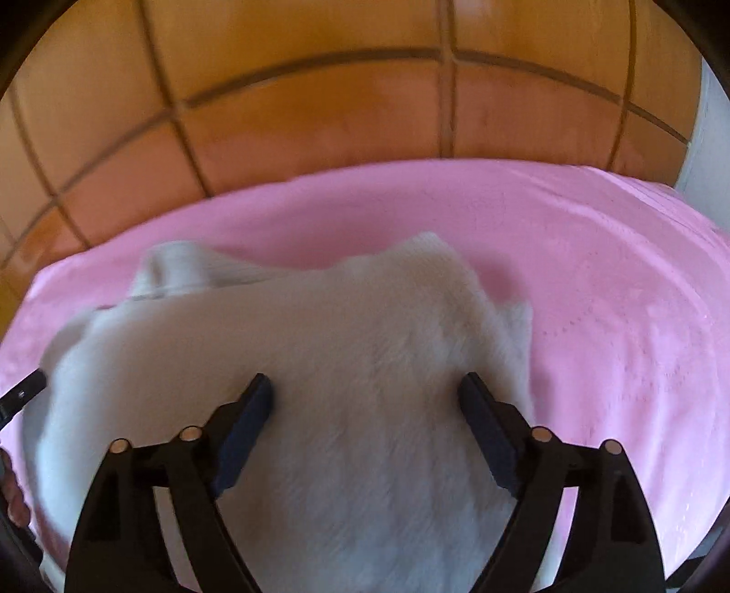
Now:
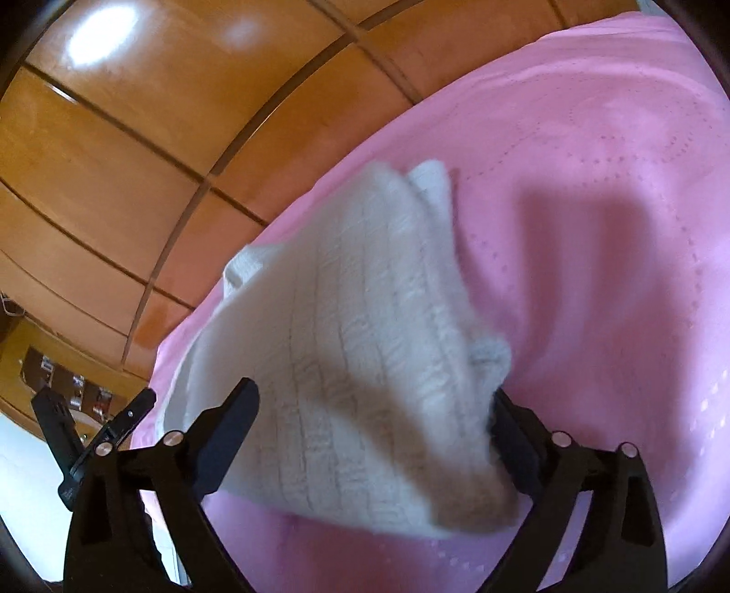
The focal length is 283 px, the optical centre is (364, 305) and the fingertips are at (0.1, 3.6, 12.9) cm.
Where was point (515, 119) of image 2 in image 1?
[570, 268]
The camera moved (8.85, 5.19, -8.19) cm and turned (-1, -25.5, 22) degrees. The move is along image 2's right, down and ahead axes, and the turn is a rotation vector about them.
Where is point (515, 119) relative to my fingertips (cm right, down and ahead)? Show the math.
In image 1: (570, 268)
Lens distortion: noticeable, but triangulation still works here
Corrected for the turn = (570, 268) rotated by (1, 25.5, -22) degrees = (820, 79)
Disparity in x = 820 − 515 = 305 px
Pixels from centre = 820 − 364 = 456 px
Depth = (focal length × move right − pixels from centre × move ahead) / disparity = (283 × 8.85 − 456 × (-8.19)) / 305 = (2504.55 − (-3734.64)) / 305 = 6239.19 / 305 = 20.5 cm
Right of the camera ≈ 15.0 cm
Down from the camera ≈ -18.4 cm
Offset = (right, down, depth) − fingertips = (15.0, -18.4, 20.5) − (0.1, 3.6, 12.9) = (14.9, -22.0, 7.6) cm
Would closing now pinch that exact spot? no
